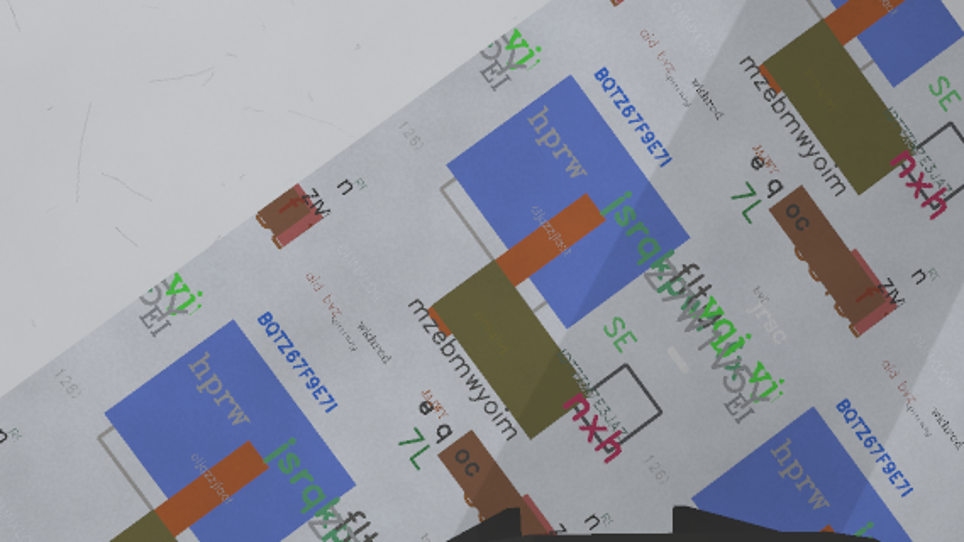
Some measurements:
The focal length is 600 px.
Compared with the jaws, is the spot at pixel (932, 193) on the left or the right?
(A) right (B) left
A

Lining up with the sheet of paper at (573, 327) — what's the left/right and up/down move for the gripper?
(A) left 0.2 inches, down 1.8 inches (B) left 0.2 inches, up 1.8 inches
B

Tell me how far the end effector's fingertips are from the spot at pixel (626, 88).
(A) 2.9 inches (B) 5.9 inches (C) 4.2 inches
C

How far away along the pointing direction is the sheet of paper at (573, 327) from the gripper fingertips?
0.3 inches.

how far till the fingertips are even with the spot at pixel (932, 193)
0.4 inches.

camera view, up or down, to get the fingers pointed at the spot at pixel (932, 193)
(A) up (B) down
A

